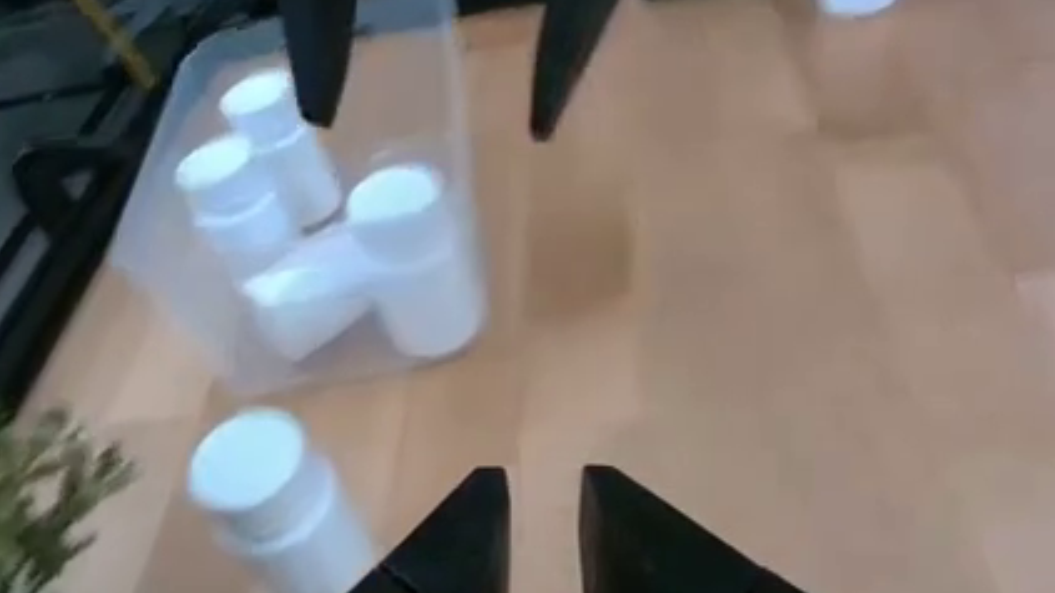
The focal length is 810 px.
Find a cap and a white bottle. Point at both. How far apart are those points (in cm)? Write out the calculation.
Cap: at (400, 220), depth ≈ 29.4 cm
White bottle: at (263, 482), depth ≈ 22.8 cm
Difference in the image plane ≈ 9.3 cm
Depth difference = 29.4 - 22.8 = 6.6 cm
Straight-line distance = sqrt(difference in the image plane^2 + depth difference^2) = sqrt(9.3^2 + 6.6^2) = 11.4 cm
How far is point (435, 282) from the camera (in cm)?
31.4
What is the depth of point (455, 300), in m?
0.32
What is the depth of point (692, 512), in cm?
26.8
